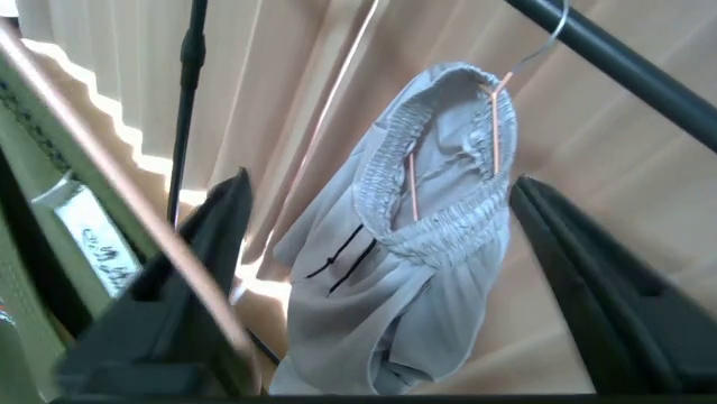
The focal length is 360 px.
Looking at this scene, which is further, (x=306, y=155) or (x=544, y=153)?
(x=306, y=155)

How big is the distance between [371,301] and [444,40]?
476 mm

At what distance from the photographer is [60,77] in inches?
57.08

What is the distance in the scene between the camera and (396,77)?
2.313 ft

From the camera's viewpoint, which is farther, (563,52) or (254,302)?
(254,302)

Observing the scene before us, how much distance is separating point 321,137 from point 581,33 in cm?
62.9

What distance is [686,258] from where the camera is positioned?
562mm

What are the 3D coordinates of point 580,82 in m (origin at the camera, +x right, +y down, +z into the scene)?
(0.322, -0.173, 0.530)

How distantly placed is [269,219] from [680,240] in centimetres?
96.2

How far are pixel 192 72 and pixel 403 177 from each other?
0.412 m

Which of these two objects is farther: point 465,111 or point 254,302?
point 254,302

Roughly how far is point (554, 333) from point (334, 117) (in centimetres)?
64.6

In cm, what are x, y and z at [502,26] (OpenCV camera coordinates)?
(21.9, -26.7, 55.8)

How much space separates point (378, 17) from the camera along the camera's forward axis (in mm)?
653

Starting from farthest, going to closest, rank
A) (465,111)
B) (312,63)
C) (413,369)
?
(312,63) > (465,111) > (413,369)

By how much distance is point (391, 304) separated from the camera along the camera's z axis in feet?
1.077

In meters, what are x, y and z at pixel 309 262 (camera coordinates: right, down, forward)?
(-0.087, 0.107, 0.651)

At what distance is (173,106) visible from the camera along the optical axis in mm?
1152

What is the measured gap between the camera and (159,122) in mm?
1242

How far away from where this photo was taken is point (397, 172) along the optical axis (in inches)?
18.90

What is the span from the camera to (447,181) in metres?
0.419

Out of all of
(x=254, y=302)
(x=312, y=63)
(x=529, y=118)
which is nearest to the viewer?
(x=529, y=118)

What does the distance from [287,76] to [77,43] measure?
0.960 metres
